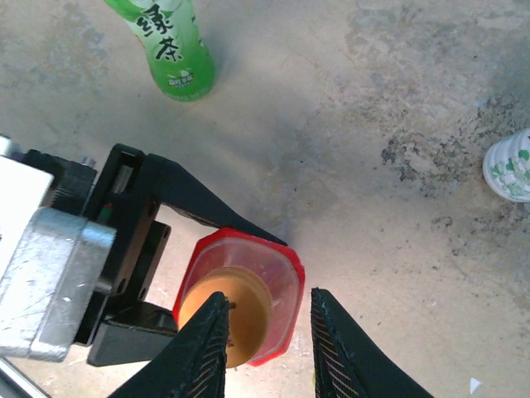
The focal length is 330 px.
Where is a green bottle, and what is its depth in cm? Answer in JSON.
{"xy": [164, 24], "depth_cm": 25.2}
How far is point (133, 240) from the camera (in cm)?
15.8
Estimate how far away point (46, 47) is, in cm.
38.8
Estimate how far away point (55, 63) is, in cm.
38.3
